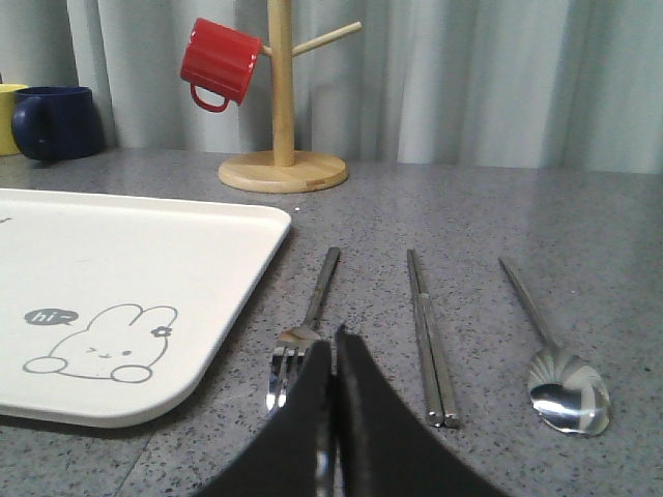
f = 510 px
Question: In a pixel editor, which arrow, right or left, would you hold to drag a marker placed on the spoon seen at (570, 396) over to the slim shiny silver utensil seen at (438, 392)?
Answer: left

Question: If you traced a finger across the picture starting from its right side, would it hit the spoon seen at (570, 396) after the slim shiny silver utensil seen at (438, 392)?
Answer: no

